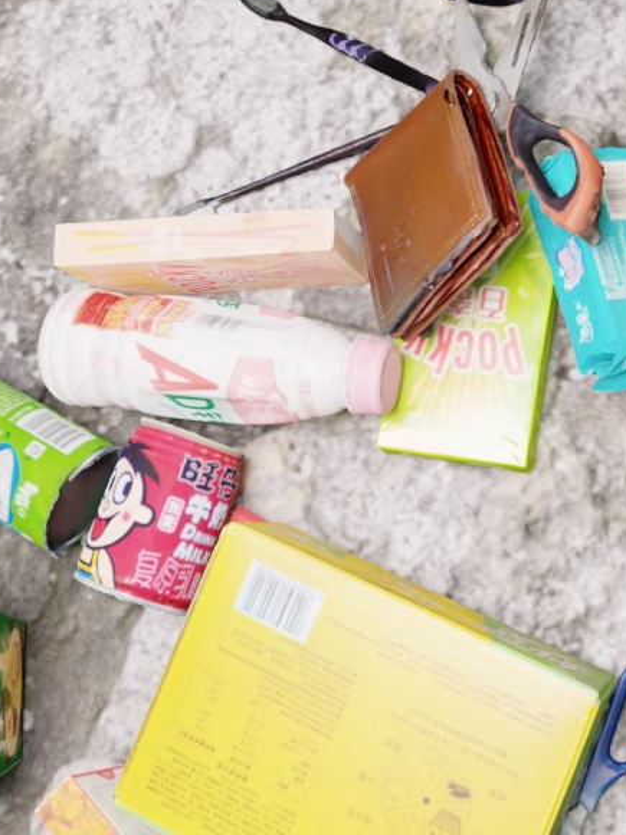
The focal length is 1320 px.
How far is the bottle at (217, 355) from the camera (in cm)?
72.9
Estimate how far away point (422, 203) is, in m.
0.685
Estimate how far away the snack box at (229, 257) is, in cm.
74.3
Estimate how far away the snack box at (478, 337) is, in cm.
74.0
